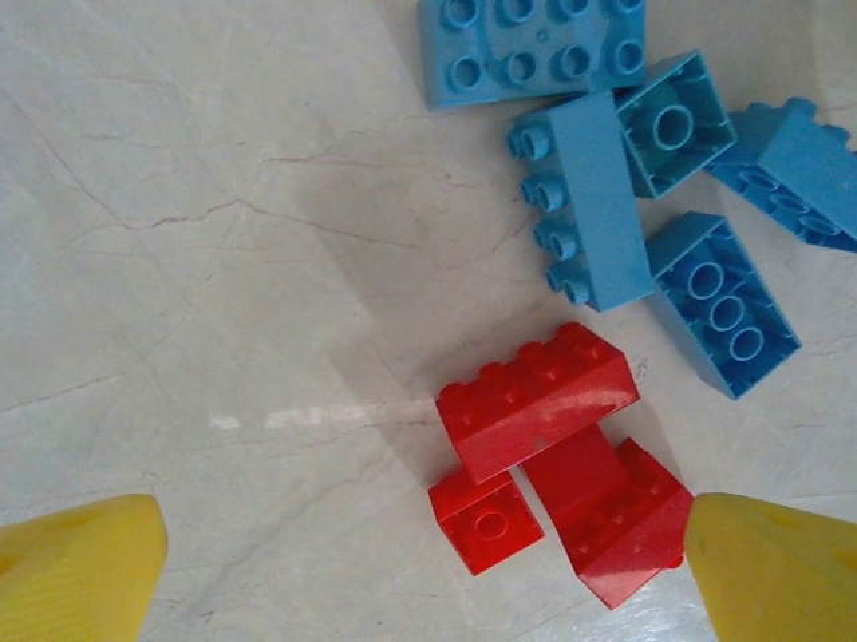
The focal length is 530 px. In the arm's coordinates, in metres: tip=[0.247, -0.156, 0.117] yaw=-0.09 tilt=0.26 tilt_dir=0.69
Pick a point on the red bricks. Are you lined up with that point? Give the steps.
Red bricks: pixel (536, 401)
Where the gripper would land: (369, 347)
Offset right in the picture ≈ 0.050 m
Offset up in the picture ≈ -0.012 m
Picture right, in the arm's axes = (cos(yaw), sin(yaw)) = (cos(-0.09), sin(-0.09)) = (0.996, -0.090)
Picture up, in the arm's axes = (-sin(yaw), cos(yaw)) = (0.090, 0.996)
Move = offset right × picture right + offset up × picture up = 0.050 × (0.996, -0.090) + (-0.012) × (0.090, 0.996) = (0.049, -0.016) m
New position = tip + move = (0.247, -0.156) + (0.049, -0.016) = (0.296, -0.172) m
Distance to move = √(0.049² + (-0.016)²) = 0.052 m
Lined up (within 0.02 m)? 0.052 ≥ 0.02, so no
